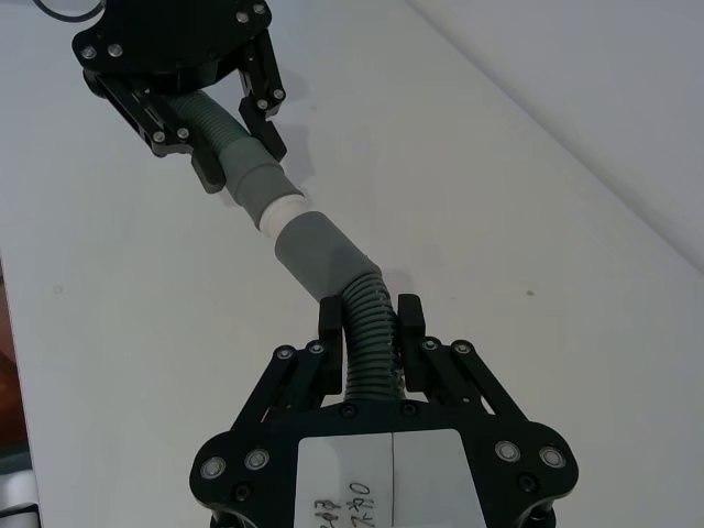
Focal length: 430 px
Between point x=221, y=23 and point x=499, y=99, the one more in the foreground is point x=221, y=23.
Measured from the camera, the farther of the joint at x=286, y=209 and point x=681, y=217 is point x=681, y=217.
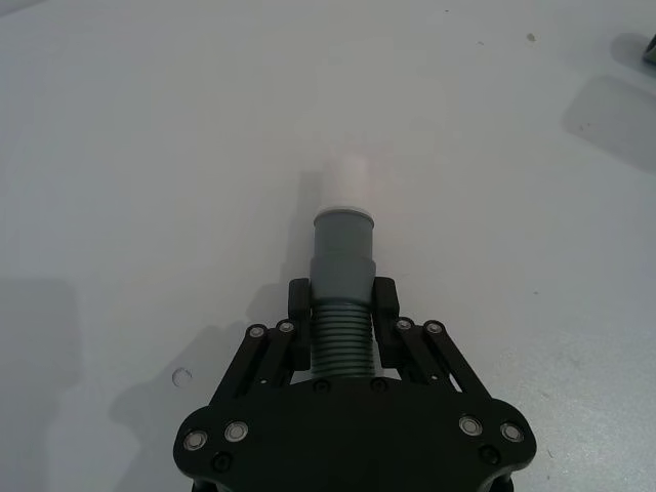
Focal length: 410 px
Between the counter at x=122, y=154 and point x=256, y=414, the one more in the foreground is point x=256, y=414.
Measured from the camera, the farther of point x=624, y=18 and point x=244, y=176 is point x=624, y=18.
